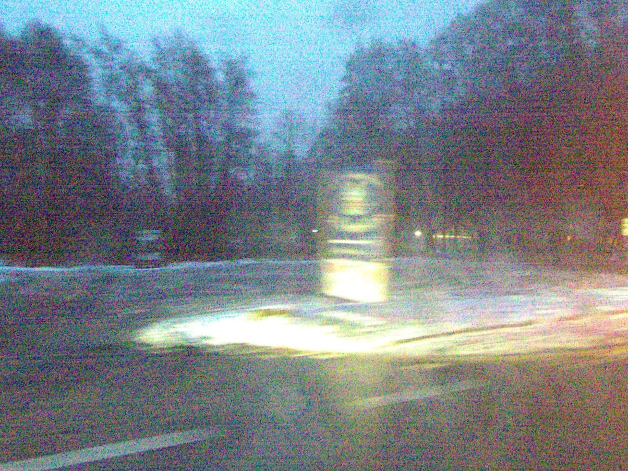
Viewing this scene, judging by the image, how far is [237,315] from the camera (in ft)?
29.0

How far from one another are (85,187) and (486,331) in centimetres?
3979

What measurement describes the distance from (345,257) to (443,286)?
21.1 feet

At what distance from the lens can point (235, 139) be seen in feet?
147

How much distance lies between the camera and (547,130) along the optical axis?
30267 mm

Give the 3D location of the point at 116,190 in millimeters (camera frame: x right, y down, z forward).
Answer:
(-18024, -4009, 47597)

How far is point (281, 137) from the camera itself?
53.2 m

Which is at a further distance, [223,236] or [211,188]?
[223,236]

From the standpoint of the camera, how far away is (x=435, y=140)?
40.9m

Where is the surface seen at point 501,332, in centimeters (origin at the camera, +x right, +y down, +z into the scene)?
(273, 136, 739)

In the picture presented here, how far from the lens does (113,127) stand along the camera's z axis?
4221 cm

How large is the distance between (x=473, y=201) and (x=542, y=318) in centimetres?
4877

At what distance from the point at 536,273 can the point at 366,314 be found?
13.0 m

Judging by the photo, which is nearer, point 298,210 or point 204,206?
point 204,206

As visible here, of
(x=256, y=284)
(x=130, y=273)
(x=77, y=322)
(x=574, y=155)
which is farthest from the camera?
(x=574, y=155)

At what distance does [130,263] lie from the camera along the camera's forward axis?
30.0 meters

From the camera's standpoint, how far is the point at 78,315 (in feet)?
32.2

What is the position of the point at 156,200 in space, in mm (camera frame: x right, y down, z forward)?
(-13411, -2867, 44226)

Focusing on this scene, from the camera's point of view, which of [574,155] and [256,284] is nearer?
[256,284]

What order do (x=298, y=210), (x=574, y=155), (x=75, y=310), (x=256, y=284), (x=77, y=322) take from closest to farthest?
1. (x=77, y=322)
2. (x=75, y=310)
3. (x=256, y=284)
4. (x=574, y=155)
5. (x=298, y=210)

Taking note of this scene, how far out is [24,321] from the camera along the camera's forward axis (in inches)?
370

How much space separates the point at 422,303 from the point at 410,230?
39510 mm

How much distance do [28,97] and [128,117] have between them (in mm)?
7353
